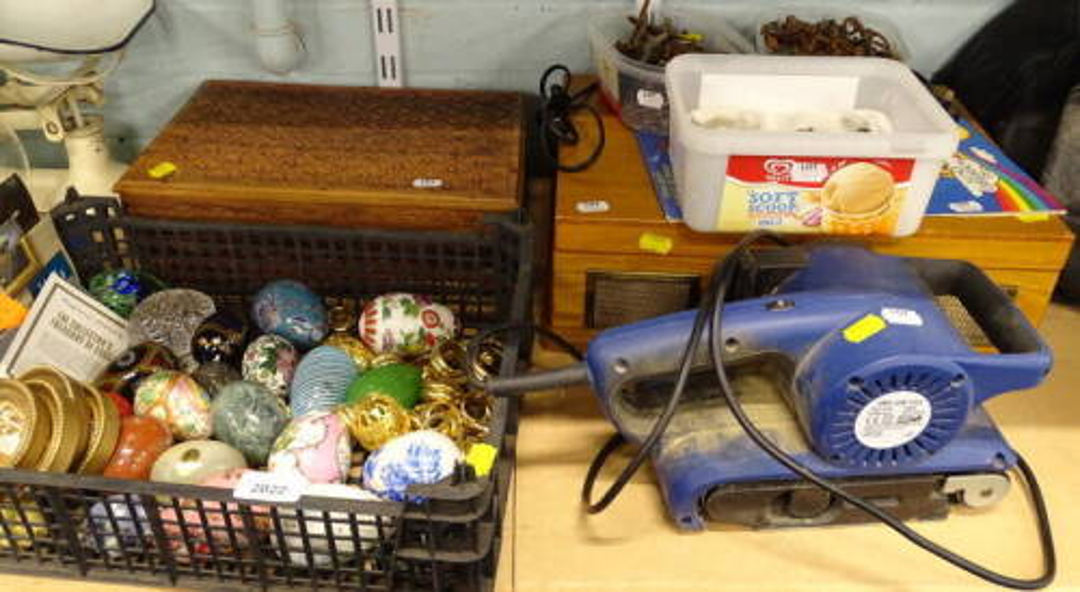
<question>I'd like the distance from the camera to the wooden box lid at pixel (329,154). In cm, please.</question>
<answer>119.6 centimetres</answer>
